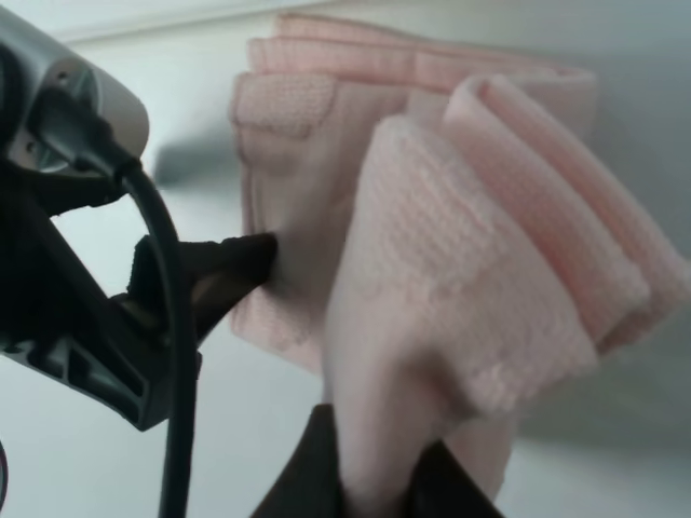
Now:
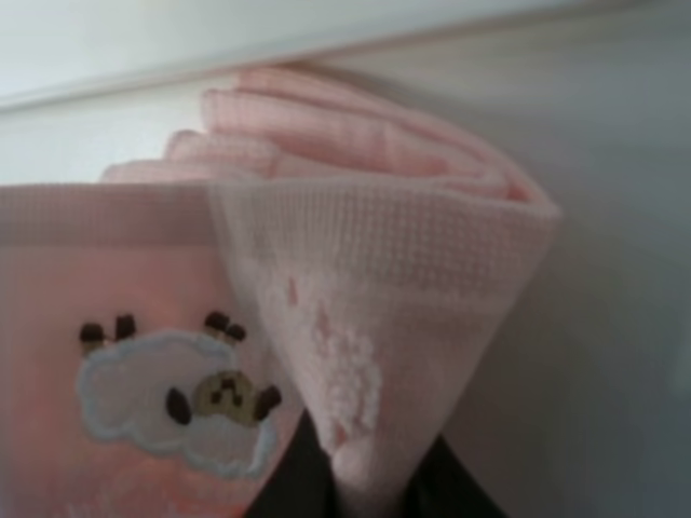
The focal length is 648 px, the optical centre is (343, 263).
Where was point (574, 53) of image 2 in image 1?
out of view
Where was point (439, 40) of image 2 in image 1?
out of view
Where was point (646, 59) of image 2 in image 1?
out of view
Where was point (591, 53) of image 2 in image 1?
out of view
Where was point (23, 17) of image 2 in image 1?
out of view
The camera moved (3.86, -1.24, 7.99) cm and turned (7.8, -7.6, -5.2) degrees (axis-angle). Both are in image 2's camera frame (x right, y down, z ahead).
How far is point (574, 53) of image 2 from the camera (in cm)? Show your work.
Match in image 1: out of view, so can't triangulate
Depth ≈ 11.0 cm
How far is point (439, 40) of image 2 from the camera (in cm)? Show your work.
Match in image 1: out of view, so can't triangulate
Depth ≈ 12.8 cm
